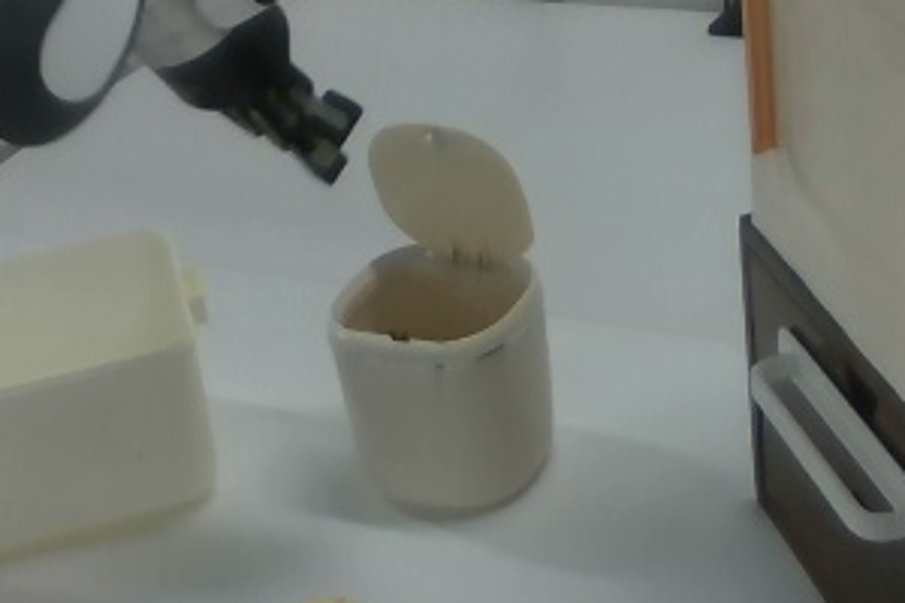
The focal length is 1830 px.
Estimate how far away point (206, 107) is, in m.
0.97
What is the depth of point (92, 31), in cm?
81.4
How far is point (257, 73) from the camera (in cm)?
95.9
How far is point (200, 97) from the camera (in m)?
0.96
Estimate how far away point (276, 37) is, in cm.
96.0
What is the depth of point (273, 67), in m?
0.96
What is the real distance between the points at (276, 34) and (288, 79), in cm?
2.8
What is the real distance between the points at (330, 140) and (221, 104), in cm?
6.3
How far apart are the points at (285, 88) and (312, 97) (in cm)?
1.8
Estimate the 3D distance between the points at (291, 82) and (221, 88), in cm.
4.2
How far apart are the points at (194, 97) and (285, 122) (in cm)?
6.6
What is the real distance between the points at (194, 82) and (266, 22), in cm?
4.9
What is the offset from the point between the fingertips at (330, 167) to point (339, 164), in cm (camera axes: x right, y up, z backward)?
0.7, 0.0, 1.5
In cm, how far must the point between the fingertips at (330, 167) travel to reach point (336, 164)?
1.7
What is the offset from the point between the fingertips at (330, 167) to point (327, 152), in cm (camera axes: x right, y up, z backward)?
0.5, -0.2, 7.7
